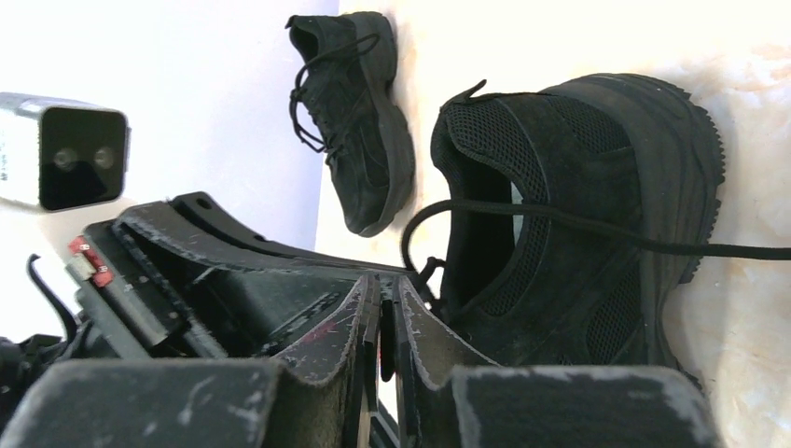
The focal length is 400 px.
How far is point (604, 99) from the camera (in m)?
0.17
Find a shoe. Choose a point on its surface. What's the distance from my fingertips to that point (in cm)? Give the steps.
Where the fingertips would meet: at (384, 282), depth ≈ 14.9 cm
Shoe: at (344, 44), depth ≈ 44.2 cm
Forward = object depth − fingertip depth = 44.2 − 14.9 = 29.3 cm
Right of the fingertips ≈ -5.2 cm
Down from the fingertips ≈ -22.1 cm
Total distance = √(forward² + right² + down²) = √(29.3² + (-5.2)² + (-22.1)²) = 37.1 cm
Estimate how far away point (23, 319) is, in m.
0.62
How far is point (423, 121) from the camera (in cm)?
41.3
